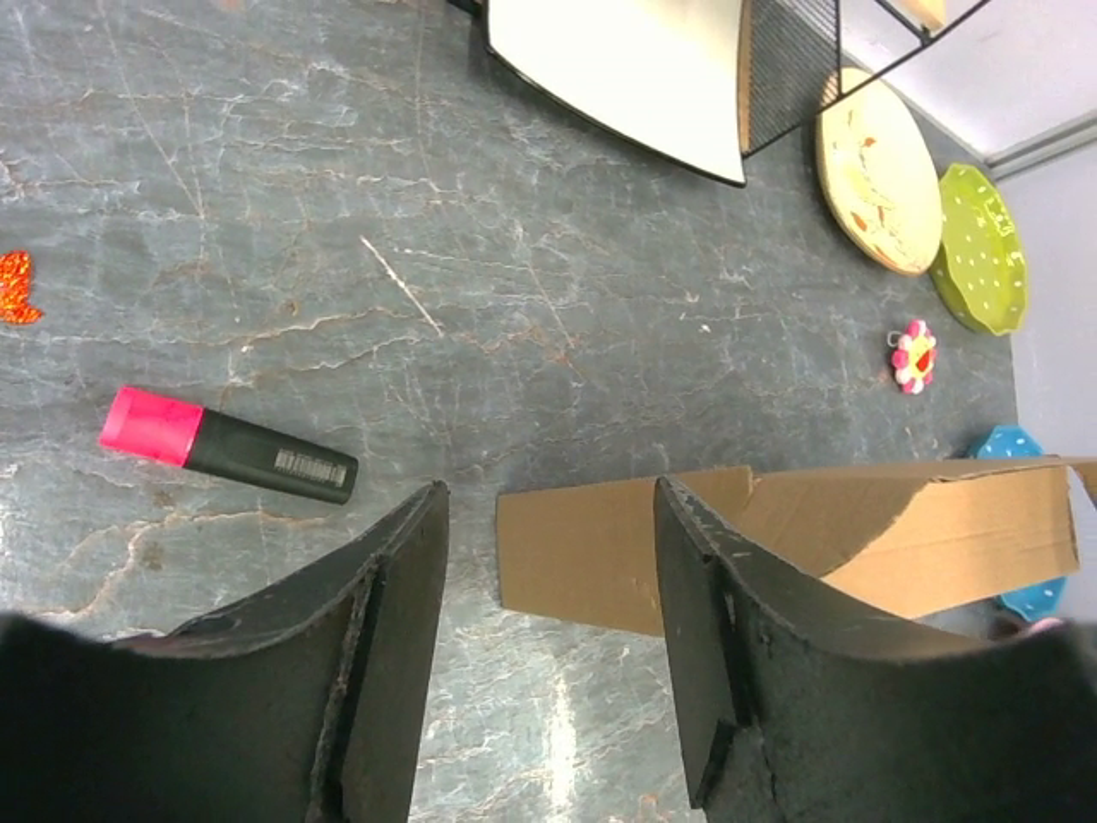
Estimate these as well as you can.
How far should the jaws open to grab the pink-capped black marker, in cm? Answer in JSON.

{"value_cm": 2.5}

Which of these two is further from the camera: the flower toy seen at [916, 347], the plain brown paper box? Answer in JSON.

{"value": "flower toy"}

